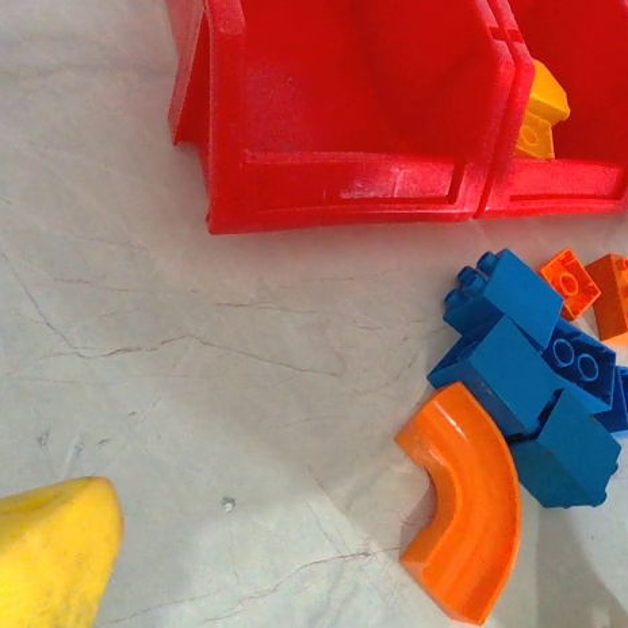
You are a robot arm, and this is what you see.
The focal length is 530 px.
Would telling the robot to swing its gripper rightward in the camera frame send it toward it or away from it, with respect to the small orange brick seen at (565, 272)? toward it
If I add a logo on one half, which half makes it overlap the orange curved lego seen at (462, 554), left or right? right
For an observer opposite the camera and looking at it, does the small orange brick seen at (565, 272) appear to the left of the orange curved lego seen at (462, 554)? yes
